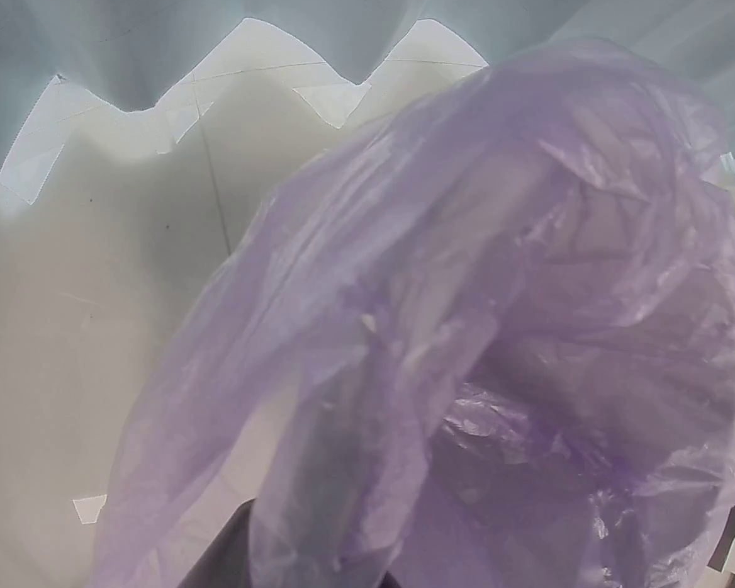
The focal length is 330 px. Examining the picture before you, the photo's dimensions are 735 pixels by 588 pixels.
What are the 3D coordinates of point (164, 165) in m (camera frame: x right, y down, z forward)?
(-0.185, -0.129, 0.265)

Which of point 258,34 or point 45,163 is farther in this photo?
point 258,34

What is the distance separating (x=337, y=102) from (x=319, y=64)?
2.25 inches

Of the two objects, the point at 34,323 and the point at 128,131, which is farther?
the point at 128,131

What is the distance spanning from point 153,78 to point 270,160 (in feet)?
0.43

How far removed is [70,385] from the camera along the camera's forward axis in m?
0.21

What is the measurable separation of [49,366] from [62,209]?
15.5cm

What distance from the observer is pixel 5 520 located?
0.15m

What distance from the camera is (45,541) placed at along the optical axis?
16.5cm

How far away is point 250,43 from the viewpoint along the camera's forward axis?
30.9cm

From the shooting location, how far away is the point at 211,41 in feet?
0.81

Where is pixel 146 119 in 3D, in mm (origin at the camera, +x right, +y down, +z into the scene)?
(-209, -187, 264)

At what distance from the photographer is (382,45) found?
26.5 centimetres

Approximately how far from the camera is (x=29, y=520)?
163mm

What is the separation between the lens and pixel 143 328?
0.24m

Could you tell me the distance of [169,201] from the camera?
0.26m

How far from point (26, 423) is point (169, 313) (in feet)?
0.62

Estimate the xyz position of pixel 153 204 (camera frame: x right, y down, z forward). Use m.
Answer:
(-0.191, -0.089, 0.257)

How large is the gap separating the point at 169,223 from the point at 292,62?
22.8 cm

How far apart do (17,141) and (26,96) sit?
0.223 feet
